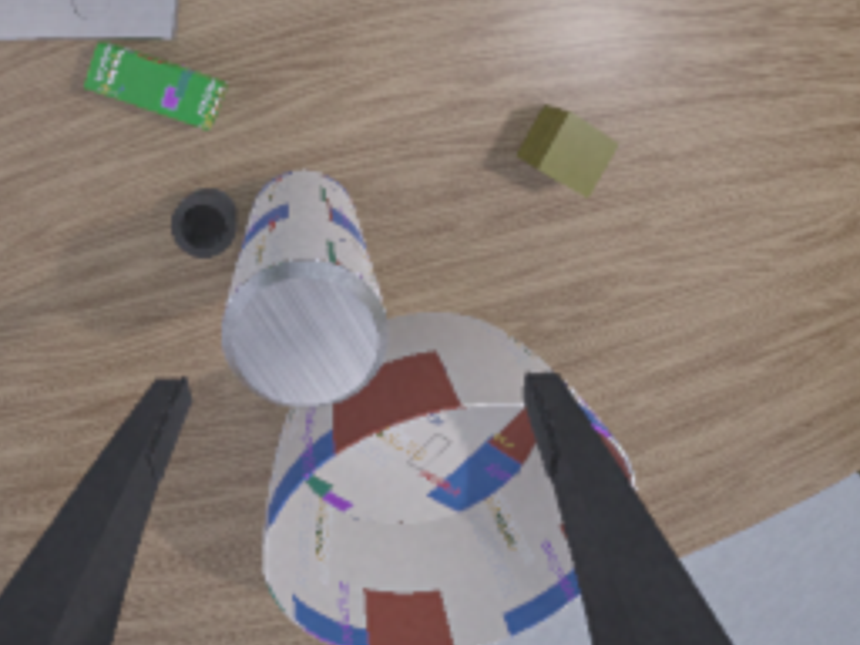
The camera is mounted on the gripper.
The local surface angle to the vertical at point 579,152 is 90 degrees.
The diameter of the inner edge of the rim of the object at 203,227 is 2.3 centimeters.
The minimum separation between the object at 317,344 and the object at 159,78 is 4.0 centimeters.
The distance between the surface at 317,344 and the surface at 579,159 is 16.9 centimeters.
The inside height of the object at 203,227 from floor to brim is 1.6 centimeters.
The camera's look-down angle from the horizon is 60 degrees.
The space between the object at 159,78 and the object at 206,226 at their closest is 3.0 centimeters.
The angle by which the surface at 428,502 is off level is 1 degree.
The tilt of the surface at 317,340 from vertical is 90 degrees.
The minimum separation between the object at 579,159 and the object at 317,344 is 9.0 centimeters.
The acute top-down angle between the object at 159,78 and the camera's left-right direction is 26 degrees.
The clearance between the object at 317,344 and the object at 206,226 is 0.6 centimeters.
